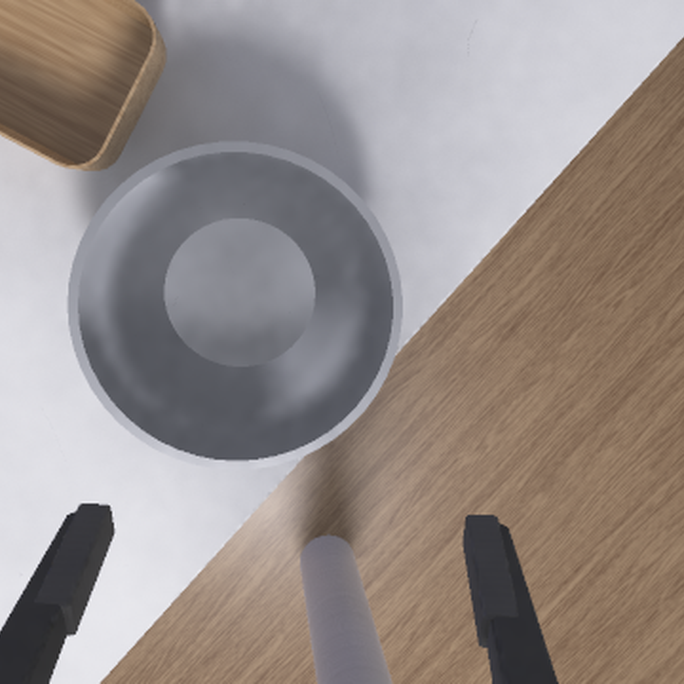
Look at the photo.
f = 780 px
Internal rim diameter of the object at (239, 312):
14.3 centimetres
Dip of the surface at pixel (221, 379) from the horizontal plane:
40°
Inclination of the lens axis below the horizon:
77°
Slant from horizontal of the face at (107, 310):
66°
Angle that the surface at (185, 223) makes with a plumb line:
50°
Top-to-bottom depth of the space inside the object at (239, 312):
6.6 centimetres
